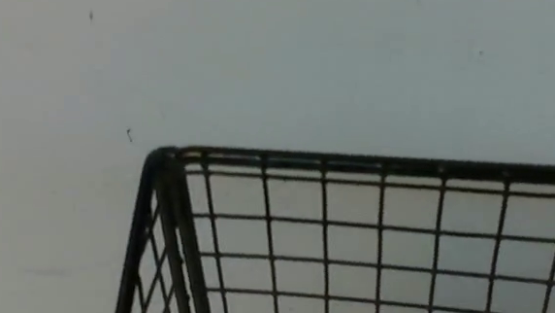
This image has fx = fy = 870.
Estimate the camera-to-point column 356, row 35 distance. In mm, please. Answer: About 272 millimetres
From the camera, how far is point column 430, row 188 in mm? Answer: About 300 millimetres
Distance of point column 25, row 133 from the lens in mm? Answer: About 322 millimetres
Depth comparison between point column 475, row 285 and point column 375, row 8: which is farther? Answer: Point column 475, row 285
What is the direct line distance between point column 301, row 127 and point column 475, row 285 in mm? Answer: About 96 millimetres
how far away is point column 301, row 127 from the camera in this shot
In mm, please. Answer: About 298 millimetres
